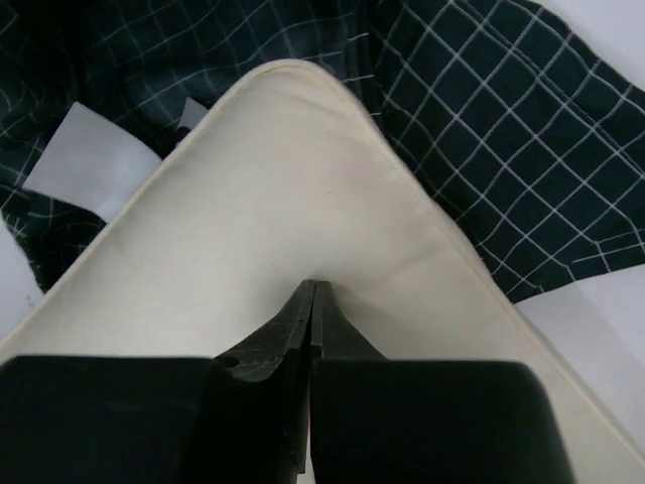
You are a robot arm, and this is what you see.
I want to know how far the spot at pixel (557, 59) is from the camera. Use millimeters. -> 176 mm.
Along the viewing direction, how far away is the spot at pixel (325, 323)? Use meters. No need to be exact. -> Close to 0.10 m.
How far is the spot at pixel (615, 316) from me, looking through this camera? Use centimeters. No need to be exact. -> Estimated at 20 cm.
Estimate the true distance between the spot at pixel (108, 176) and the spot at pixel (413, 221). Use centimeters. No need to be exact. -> About 17 cm apart.
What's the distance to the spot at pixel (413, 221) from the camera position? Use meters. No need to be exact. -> Somewhere near 0.15 m.
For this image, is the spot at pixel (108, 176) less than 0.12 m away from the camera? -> no
